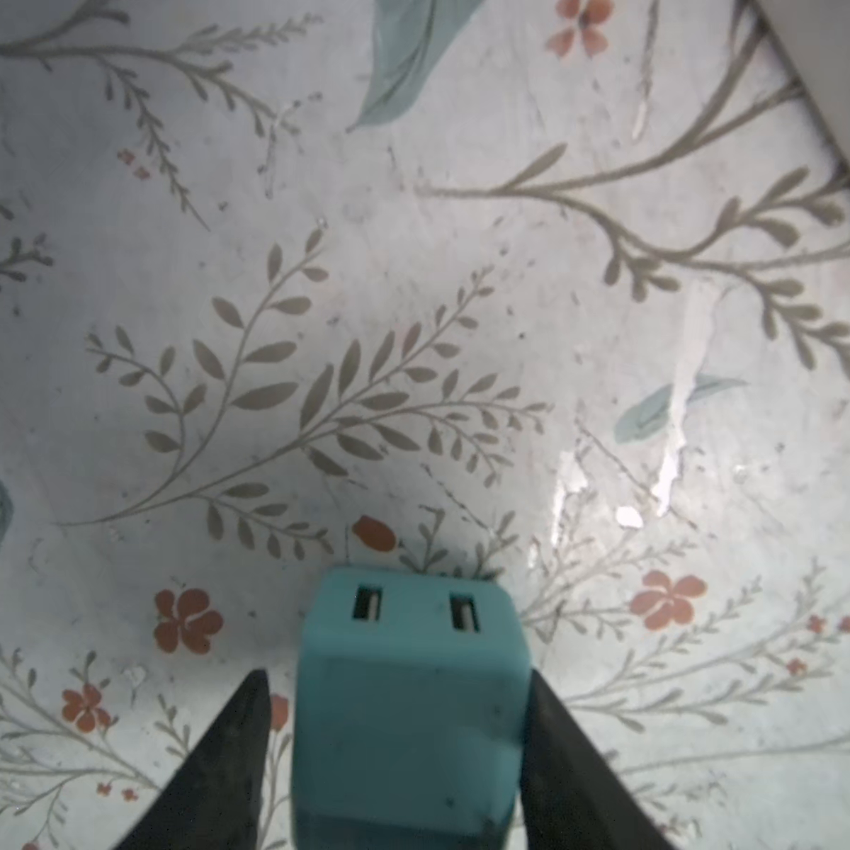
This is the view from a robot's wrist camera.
[request] How big is the gap between the gripper tips and the teal plug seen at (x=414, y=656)?
a: 2.3 centimetres
b: 4.7 centimetres
c: 3.3 centimetres
[reply] a
